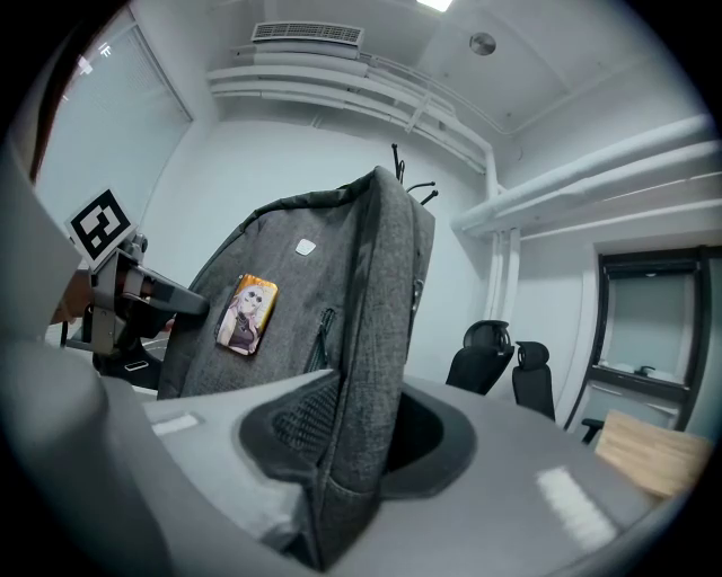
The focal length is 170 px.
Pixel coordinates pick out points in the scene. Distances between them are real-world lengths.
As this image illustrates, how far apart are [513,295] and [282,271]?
5.340 feet

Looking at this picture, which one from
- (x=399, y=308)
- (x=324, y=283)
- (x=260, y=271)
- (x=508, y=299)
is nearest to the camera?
(x=399, y=308)

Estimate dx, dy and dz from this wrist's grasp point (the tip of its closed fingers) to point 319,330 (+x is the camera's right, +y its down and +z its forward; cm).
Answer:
(-2.7, -1.7, 2.4)

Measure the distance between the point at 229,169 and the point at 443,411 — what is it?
75.30 inches

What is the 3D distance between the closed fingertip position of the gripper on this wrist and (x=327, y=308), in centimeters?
5.1

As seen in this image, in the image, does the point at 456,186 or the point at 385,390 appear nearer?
the point at 385,390

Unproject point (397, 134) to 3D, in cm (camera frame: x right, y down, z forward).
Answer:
(37.2, -160.6, 142.9)

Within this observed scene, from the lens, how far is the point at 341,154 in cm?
130.5

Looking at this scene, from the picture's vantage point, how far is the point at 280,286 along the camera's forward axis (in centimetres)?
15.5

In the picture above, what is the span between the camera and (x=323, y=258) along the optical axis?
0.524 feet

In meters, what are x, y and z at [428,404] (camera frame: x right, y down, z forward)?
(0.028, 0.050, 0.061)

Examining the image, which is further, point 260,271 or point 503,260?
point 503,260

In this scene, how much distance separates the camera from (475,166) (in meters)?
1.363

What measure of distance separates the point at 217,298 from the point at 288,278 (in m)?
0.104

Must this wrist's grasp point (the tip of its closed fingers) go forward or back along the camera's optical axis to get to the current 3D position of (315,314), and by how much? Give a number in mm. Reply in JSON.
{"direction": "forward", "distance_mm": 31}

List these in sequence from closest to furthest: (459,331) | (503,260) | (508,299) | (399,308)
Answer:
1. (399,308)
2. (508,299)
3. (503,260)
4. (459,331)

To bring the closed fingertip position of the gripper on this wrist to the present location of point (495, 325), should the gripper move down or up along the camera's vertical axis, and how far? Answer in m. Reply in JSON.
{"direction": "down", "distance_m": 0.150}

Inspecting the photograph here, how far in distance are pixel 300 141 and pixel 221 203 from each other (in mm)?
886

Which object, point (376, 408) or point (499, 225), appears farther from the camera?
point (499, 225)

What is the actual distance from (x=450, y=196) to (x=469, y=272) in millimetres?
825

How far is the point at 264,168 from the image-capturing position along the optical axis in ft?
3.797

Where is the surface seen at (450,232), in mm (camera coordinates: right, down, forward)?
(881, -534, 1548)

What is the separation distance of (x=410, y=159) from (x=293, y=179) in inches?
45.29

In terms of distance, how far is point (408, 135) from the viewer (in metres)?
1.455

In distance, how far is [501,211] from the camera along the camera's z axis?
1.069 m

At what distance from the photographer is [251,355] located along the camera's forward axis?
13.2cm

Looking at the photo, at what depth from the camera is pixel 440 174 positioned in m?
1.536
